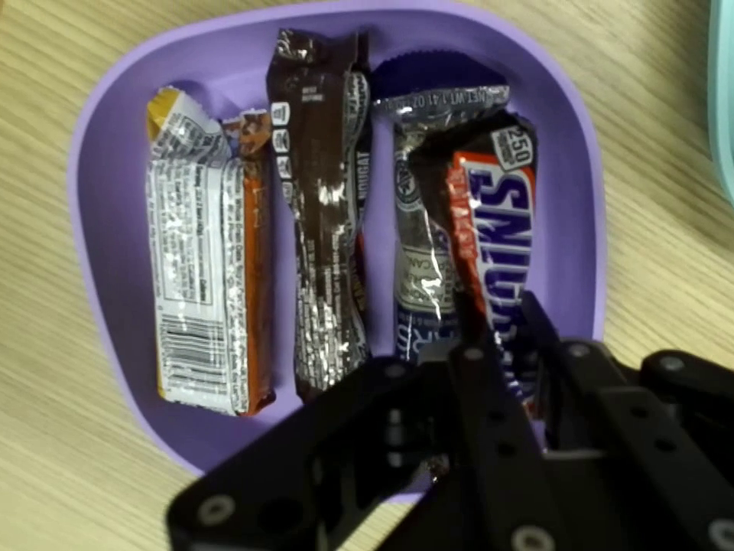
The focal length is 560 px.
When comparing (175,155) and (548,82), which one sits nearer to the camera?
(548,82)

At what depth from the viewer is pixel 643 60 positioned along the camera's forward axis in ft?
0.618

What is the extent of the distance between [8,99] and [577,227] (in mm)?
221

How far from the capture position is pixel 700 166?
0.197 metres

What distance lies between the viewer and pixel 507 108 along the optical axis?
196 millimetres

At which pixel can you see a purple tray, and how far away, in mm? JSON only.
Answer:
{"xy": [101, 213], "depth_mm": 209}

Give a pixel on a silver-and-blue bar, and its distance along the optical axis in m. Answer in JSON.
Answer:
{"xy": [427, 268], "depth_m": 0.194}

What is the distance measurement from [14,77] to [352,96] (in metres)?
0.138

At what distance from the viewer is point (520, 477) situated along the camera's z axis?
80 millimetres

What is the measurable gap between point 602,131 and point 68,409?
0.263 metres

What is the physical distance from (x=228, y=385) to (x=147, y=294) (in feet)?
0.167

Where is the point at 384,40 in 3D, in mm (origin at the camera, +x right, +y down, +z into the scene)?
(6, -78, 184)

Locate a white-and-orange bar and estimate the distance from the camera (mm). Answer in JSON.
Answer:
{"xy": [193, 282], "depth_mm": 205}

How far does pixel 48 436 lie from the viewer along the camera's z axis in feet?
0.906

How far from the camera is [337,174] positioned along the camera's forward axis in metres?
0.181

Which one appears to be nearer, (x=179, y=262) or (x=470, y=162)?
(x=470, y=162)

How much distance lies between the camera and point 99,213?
0.683ft

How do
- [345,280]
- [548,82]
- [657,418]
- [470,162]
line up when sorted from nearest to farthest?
[657,418] → [470,162] → [548,82] → [345,280]

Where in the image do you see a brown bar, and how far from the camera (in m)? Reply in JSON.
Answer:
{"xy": [324, 190], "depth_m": 0.183}

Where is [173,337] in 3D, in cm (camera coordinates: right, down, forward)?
(-7.3, 2.4, 21.5)

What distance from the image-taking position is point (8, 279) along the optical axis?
0.820 ft
